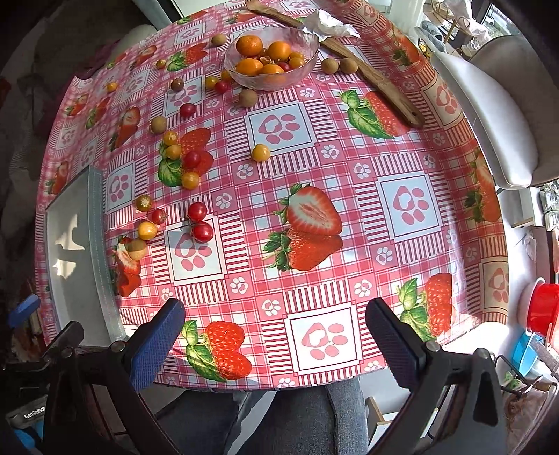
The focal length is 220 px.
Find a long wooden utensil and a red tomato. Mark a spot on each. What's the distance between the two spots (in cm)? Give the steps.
Long wooden utensil: pixel (397, 98), depth ≈ 20.5 cm
Red tomato: pixel (202, 232), depth ≈ 22.0 cm
Gap across the image ≈ 29.7 cm
Depth gap = 22.0 − 20.5 = 1.5 cm
Total distance = √(gap across the image² + depth gap²) = √(29.7² + 1.5²) = 29.7 cm
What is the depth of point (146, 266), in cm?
24.8
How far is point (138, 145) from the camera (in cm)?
26.8
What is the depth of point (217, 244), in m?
0.234
